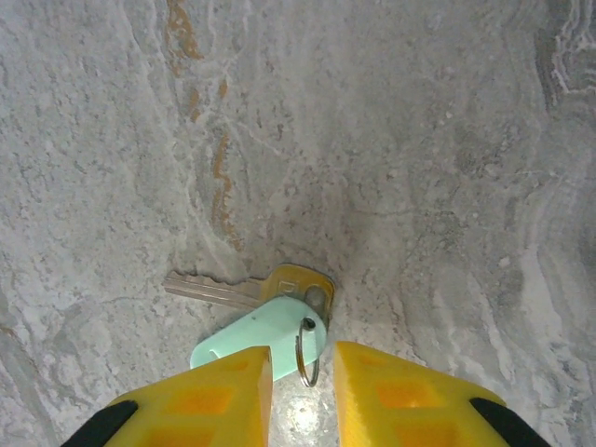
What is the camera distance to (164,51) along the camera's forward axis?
100 millimetres

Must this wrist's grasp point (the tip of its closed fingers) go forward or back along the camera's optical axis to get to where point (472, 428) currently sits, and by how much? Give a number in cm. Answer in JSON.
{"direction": "back", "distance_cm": 3.8}

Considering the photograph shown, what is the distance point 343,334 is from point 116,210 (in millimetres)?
79

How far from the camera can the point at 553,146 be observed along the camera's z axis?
0.09 m

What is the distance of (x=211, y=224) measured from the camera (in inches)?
4.25

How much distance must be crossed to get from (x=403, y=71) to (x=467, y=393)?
0.07 m

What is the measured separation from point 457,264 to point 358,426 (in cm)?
5.4

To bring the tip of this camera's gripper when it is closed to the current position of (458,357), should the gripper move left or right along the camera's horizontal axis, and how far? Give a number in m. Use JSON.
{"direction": "right", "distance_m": 0.044}

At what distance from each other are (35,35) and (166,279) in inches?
3.21

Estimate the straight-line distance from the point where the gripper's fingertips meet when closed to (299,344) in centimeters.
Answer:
0.8

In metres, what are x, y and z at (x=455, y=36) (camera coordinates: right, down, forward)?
(0.038, -0.045, 0.087)

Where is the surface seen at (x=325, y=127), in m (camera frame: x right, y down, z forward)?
(0.007, -0.026, 0.097)

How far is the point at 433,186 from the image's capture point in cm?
9.5

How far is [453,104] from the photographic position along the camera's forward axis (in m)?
0.09

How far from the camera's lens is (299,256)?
10.5 cm

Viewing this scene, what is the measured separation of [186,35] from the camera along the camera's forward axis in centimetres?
9.8

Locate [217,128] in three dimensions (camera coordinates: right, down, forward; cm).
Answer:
(-2.3, -2.7, 10.2)

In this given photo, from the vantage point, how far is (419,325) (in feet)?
0.34

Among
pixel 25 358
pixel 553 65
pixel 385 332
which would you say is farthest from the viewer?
pixel 25 358

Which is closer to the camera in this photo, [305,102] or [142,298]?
[305,102]

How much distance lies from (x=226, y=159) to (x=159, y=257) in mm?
38

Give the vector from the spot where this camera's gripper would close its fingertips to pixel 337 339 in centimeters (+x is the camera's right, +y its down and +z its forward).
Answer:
(1.0, -0.1, 1.5)

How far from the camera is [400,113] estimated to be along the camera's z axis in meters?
0.09

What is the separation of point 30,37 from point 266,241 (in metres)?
0.09

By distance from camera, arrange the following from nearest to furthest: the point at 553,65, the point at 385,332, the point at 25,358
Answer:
the point at 553,65
the point at 385,332
the point at 25,358

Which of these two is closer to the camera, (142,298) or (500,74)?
(500,74)

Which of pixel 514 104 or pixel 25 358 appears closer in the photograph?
pixel 514 104
